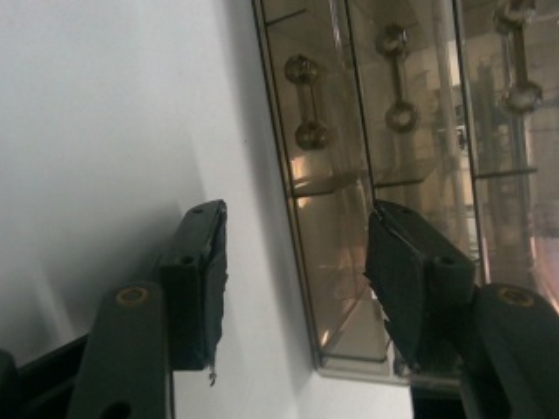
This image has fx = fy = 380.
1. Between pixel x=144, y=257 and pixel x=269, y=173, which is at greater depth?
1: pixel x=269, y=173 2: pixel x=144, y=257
1
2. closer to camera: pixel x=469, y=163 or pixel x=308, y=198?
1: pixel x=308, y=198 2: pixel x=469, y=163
2
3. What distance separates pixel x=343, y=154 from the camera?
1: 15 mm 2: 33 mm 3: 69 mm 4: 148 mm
4
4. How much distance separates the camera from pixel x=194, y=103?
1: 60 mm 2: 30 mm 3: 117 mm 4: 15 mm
3
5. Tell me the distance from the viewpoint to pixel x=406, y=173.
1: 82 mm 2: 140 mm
2
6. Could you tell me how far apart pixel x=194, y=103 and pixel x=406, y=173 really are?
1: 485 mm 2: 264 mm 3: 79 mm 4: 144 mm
3
